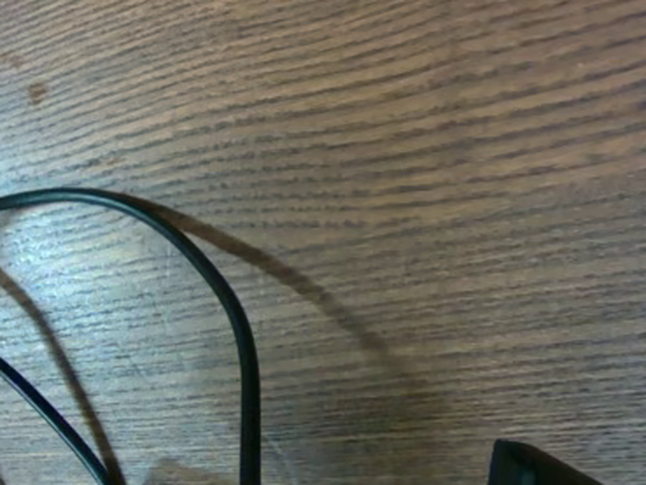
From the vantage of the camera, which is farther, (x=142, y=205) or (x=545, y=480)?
(x=142, y=205)

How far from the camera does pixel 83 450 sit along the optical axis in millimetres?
133

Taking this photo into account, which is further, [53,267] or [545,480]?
[53,267]

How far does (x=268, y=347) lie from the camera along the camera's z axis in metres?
0.127

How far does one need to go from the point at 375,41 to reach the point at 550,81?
35mm

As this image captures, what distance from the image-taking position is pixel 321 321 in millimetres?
126

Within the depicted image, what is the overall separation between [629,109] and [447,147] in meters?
0.032

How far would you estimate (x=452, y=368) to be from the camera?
0.401 feet

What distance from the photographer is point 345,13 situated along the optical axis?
12.3 centimetres

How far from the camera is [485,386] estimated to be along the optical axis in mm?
121

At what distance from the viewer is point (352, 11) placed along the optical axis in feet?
0.403

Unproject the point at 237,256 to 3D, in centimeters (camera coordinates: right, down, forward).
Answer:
(-2.0, 0.3, 12.8)

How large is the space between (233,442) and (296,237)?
50 mm

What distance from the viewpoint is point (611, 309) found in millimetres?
118

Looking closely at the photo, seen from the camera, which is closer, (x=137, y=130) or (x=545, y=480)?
(x=545, y=480)

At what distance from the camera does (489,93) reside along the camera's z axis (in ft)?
0.393

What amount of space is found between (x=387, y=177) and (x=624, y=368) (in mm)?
58

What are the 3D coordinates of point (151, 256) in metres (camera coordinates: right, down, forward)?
(-0.041, 0.003, 0.131)

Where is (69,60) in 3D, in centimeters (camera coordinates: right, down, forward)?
(-6.2, -4.5, 13.2)

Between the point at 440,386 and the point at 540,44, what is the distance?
7.0cm

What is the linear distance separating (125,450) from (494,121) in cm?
11.2
